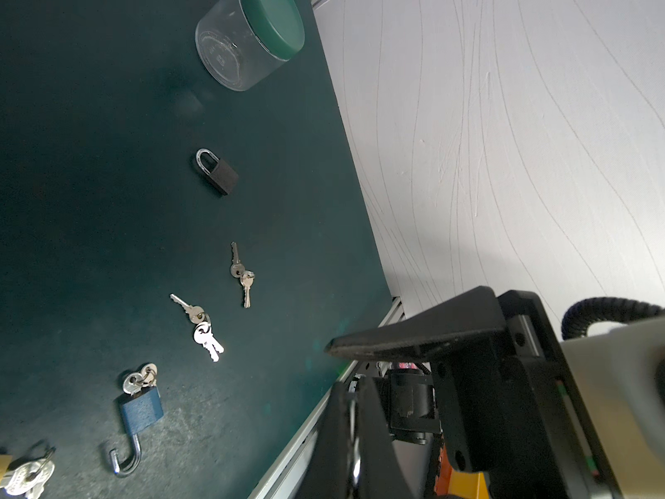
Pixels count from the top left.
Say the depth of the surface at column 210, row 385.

about 293 millimeters

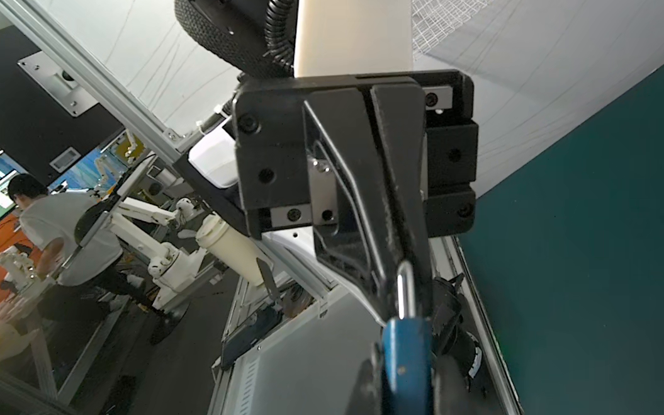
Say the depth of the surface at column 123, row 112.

about 746 millimeters

